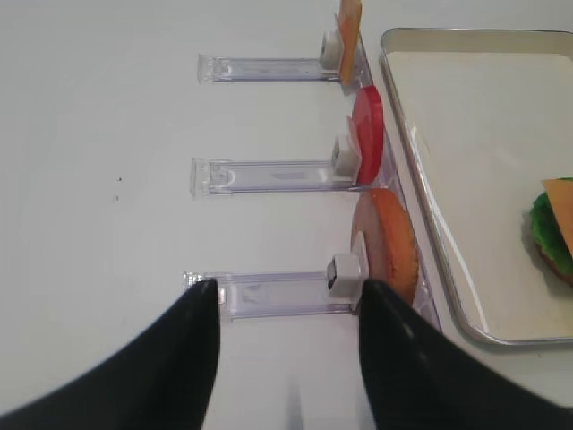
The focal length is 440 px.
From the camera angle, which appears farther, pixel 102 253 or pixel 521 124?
pixel 521 124

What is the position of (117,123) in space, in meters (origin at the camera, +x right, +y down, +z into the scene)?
(-0.165, -0.070, 0.428)

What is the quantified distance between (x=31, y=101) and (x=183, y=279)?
10.05 inches

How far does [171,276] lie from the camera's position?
13.32 inches

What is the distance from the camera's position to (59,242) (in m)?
0.350

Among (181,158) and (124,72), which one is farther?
(124,72)

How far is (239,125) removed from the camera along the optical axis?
43.6 cm

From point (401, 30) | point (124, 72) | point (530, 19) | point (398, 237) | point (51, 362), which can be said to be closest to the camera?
point (398, 237)

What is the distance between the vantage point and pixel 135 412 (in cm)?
6.1

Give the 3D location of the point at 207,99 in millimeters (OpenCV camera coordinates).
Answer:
(-83, -98, 455)

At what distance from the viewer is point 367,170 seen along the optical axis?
1.174 feet

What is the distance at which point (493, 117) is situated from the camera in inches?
18.04

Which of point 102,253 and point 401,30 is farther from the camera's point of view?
point 401,30

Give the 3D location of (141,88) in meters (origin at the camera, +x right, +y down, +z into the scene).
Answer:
(-0.152, -0.111, 0.459)

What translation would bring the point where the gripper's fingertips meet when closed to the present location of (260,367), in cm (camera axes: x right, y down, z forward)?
(-2.0, 9.1, 18.3)

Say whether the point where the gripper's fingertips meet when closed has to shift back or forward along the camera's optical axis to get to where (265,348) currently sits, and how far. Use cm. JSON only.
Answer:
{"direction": "forward", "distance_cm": 19.1}

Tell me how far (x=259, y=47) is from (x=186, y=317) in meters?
0.462

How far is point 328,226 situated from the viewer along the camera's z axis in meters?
0.374

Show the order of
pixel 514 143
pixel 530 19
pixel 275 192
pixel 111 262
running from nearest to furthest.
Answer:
pixel 111 262
pixel 275 192
pixel 514 143
pixel 530 19

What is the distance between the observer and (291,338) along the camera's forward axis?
0.317 meters

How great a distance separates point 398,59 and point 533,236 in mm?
255

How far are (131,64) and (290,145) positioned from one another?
205 millimetres

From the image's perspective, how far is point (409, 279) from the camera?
0.252 m

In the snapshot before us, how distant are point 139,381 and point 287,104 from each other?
408 mm

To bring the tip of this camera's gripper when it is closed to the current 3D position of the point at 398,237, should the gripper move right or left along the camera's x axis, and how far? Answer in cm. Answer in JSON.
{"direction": "right", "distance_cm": 6.4}

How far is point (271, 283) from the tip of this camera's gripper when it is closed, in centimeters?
22.2

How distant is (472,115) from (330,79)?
6.03 inches
